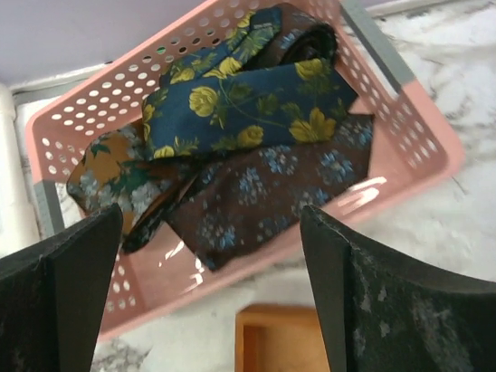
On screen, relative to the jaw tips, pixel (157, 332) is lower.
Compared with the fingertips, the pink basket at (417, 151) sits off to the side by 14.8 cm to the right.
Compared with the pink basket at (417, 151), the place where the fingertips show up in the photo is lower.
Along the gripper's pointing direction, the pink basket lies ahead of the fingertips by 9.2 cm.
